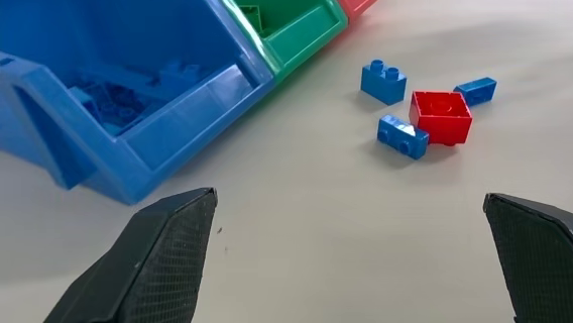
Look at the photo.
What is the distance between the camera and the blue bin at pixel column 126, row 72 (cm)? 29.0 cm
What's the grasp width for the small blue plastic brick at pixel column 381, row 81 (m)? 0.024 m
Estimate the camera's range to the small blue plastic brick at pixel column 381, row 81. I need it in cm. 28.5 cm
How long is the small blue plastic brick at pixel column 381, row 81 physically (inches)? 1.4 in
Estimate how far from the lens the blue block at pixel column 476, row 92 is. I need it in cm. 28.0 cm
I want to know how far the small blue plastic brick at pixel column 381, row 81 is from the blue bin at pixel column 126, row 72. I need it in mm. 187 mm
